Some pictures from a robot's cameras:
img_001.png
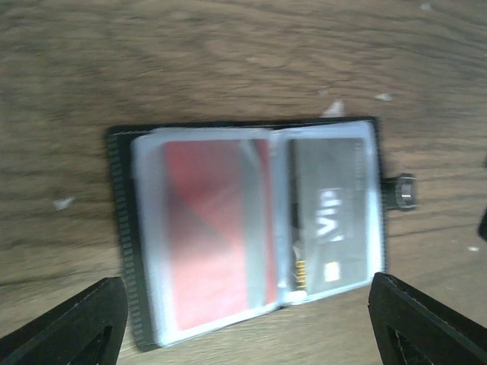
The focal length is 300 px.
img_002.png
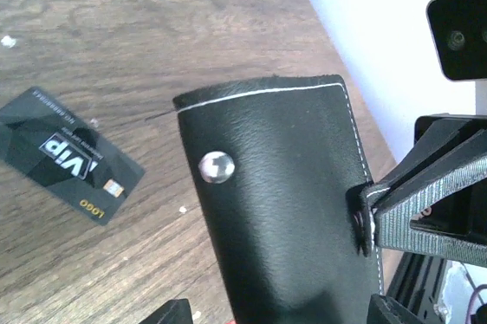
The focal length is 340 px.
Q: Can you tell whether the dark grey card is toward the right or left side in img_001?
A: Right.
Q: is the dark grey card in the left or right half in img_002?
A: Left.
